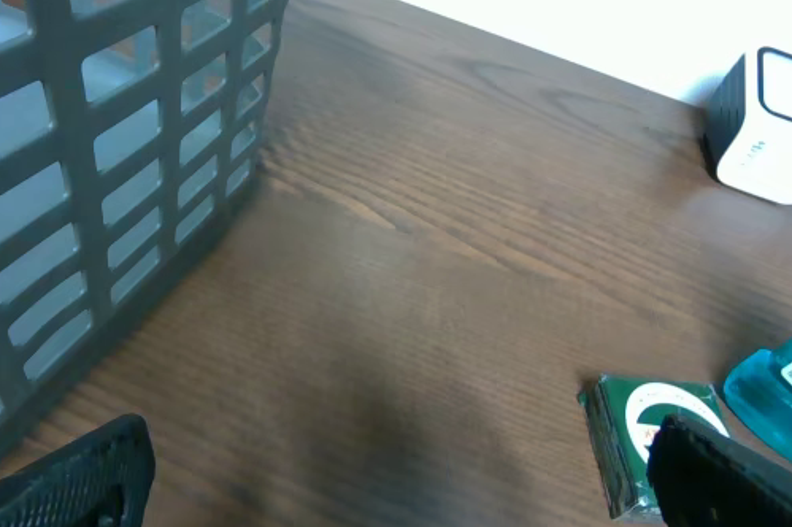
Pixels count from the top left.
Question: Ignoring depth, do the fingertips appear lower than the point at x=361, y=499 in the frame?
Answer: no

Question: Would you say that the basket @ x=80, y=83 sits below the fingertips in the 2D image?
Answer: no

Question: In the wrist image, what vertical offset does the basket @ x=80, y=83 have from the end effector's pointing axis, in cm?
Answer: 5.7 up

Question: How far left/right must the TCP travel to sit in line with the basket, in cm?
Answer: 7.3 to the left

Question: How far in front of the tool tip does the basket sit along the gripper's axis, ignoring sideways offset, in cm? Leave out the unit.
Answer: 5.4

